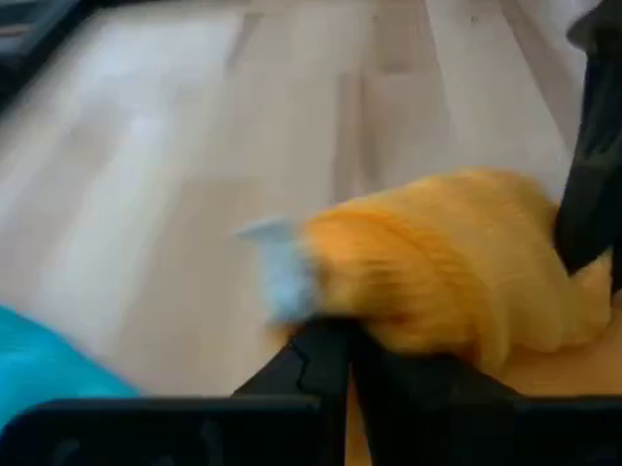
Which is further into the scene, pixel (416, 360) or pixel (13, 166)?
pixel (13, 166)
Camera distance of pixel (223, 159)? Use inches. Leave out the unit.
8.4
How far back from the lens is pixel (480, 104)? Use inches. Leave out the unit.
8.4
Pixel (128, 47) or pixel (454, 347), which one's closer?
pixel (454, 347)
depth from camera for pixel (296, 136)
Use inches. Leave out the unit.
8.6
